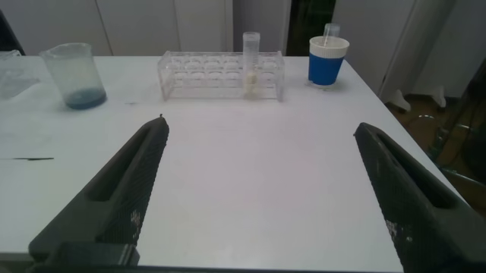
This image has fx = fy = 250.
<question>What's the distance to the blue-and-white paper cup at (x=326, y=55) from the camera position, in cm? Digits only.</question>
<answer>48</answer>
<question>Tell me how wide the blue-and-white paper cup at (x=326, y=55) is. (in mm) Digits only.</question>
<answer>66</answer>
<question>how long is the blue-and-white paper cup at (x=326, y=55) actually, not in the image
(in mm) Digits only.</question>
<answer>98</answer>
